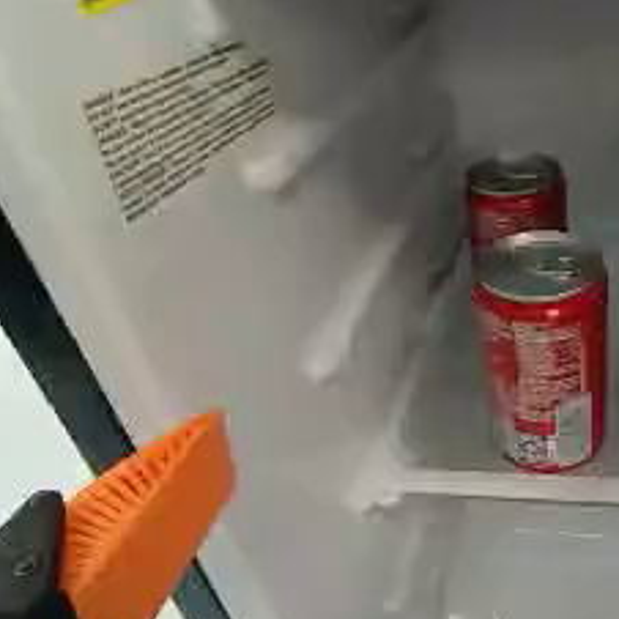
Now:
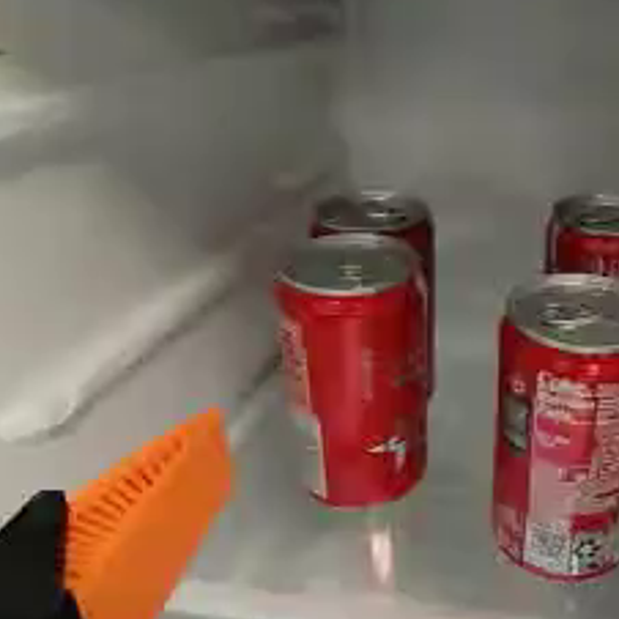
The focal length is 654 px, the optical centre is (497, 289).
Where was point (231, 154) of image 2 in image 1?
[391, 137]
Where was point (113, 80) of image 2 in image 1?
[330, 99]
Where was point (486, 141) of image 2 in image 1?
[577, 86]
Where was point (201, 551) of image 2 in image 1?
[422, 452]
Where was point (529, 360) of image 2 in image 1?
out of view
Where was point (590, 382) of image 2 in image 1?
out of view
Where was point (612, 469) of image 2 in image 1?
out of view
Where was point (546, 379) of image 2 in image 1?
out of view
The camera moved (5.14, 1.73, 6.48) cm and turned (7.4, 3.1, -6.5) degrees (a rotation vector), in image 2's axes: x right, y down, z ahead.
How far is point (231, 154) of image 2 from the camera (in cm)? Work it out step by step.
In image 1: (391, 137)
Lens distortion: small
With the camera's turn undone = (391, 137) rotated by (-7.4, -3.1, 6.5) degrees = (370, 210)
Parallax in x = 370 - 231 = 139 px
Pixels from centre = 370 - 497 = -127 px
Depth = (focal length × move right - pixels from centre × move ahead) / parallax = (654 × 5.14 - (-127) × 6.48) / 139 = (3361.56 - (-822.96)) / 139 = 4184.52 / 139 = 30.1 cm
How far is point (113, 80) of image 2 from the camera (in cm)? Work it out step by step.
In image 1: (330, 99)
Lens distortion: small
With the camera's turn undone = (330, 99) rotated by (-7.4, -3.1, 6.5) degrees = (315, 166)
Parallax in x = 315 - 113 = 202 px
Pixels from centre = 315 - 497 = -182 px
Depth = (focal length × move right - pixels from centre × move ahead) / parallax = (654 × 5.14 - (-182) × 6.48) / 202 = (3361.56 - (-1179.36)) / 202 = 4540.92 / 202 = 22.5 cm
